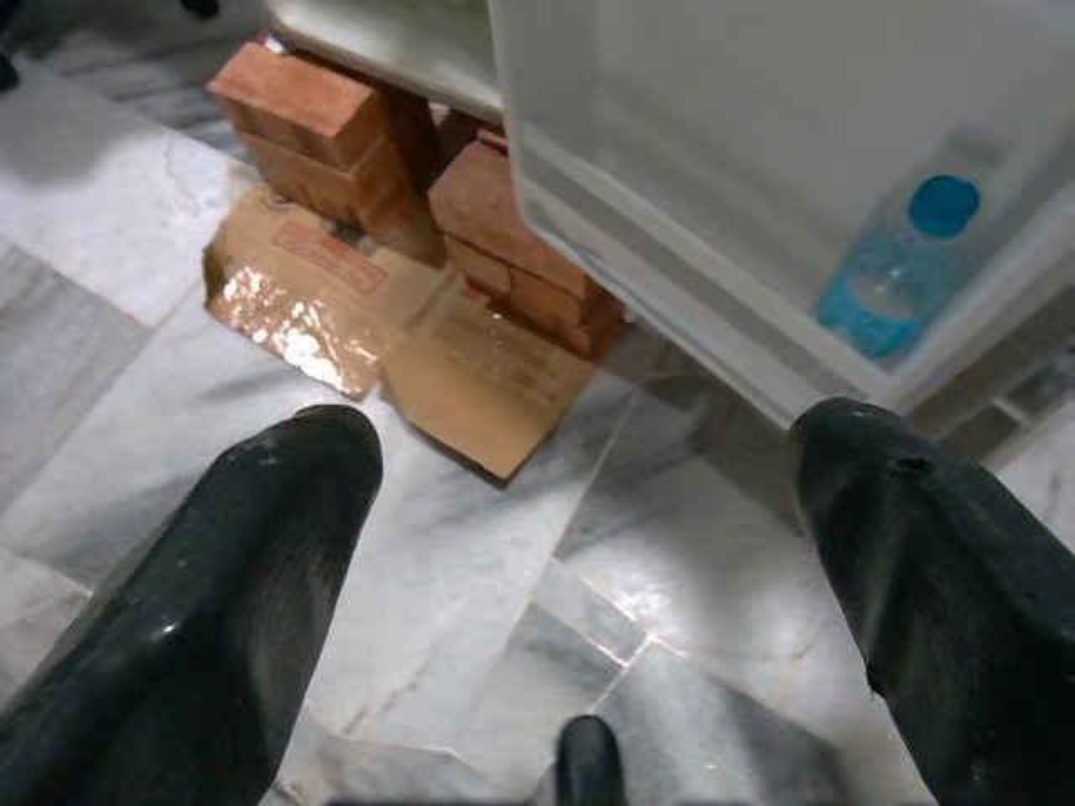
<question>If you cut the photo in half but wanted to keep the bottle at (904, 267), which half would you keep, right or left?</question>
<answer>Right</answer>
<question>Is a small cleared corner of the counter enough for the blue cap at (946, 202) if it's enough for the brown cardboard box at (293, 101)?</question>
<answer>Yes</answer>
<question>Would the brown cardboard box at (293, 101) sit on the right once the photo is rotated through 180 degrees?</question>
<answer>Yes</answer>
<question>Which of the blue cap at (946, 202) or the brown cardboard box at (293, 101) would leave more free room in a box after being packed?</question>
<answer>The blue cap</answer>
